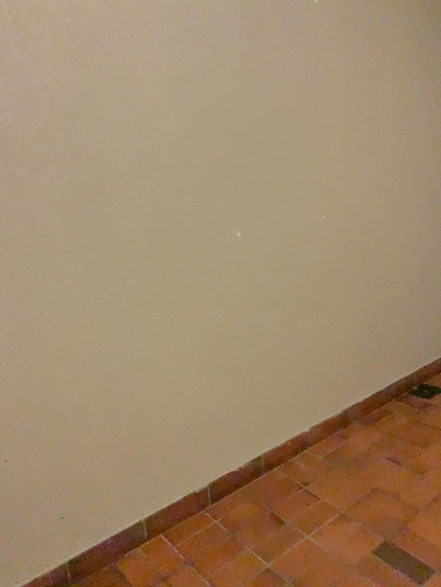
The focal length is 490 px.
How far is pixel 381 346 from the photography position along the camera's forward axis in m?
2.65

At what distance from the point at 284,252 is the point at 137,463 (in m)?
1.03

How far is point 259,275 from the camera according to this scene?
2.04 metres

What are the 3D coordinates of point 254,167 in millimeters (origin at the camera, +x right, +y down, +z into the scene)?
(141, -475, 1936)

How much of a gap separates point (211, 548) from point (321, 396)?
0.91 metres

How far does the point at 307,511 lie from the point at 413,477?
20.0 inches

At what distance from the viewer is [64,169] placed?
4.82 ft

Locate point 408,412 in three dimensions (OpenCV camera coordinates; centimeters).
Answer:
(100, 66, 257)

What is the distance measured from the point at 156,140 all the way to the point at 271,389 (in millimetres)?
1179

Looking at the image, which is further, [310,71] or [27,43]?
[310,71]

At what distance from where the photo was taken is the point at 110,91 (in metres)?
1.53

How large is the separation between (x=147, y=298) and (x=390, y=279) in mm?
1457

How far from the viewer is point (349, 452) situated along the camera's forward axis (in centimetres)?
230

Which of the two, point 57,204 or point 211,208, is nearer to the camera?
point 57,204

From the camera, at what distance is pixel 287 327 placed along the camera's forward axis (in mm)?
2180

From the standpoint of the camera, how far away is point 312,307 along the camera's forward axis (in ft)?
7.41

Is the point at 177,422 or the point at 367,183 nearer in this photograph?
the point at 177,422

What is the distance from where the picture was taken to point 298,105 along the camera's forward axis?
6.64ft

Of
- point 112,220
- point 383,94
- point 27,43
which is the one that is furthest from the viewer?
point 383,94

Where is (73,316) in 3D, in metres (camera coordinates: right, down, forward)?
(-0.47, 0.09, 1.56)

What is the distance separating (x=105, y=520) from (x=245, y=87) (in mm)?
1681

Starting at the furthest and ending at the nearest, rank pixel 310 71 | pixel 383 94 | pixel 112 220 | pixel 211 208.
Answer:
pixel 383 94, pixel 310 71, pixel 211 208, pixel 112 220

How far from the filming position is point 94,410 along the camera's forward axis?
1.66 m
